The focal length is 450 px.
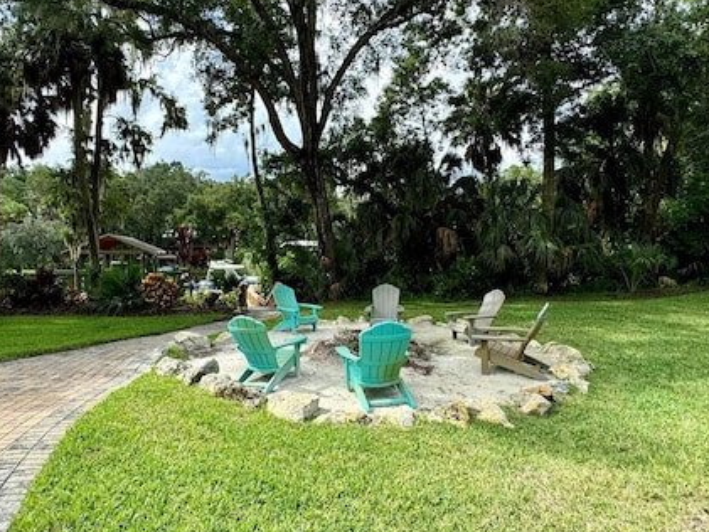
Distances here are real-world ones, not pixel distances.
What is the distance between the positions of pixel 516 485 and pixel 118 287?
383 inches

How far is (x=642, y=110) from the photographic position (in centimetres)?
1321

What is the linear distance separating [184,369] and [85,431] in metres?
1.76

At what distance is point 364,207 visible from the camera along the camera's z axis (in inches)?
553

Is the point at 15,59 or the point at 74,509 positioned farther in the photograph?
the point at 15,59

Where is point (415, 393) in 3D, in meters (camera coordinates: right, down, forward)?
(0.58, 1.29, 4.70)

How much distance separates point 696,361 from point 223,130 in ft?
45.5

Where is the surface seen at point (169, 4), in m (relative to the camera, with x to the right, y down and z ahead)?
(-4.49, -6.28, 10.23)

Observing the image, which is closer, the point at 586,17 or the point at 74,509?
the point at 74,509

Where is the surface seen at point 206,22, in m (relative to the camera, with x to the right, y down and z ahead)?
(-3.83, -6.20, 10.97)

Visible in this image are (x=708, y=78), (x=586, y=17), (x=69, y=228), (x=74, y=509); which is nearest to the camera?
(x=74, y=509)

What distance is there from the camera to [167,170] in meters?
43.0

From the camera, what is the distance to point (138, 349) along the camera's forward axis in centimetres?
658

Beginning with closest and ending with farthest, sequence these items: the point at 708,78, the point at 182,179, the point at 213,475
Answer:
the point at 213,475, the point at 708,78, the point at 182,179

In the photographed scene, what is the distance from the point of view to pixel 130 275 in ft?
33.6

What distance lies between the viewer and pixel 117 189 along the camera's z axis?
26.0 m

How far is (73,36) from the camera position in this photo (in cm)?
1136

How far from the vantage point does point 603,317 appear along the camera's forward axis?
9.12 m

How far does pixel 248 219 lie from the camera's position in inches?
686

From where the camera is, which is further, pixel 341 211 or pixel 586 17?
pixel 341 211

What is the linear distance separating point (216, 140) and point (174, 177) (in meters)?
30.5

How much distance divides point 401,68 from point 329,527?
47.0 feet

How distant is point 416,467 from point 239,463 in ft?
3.83
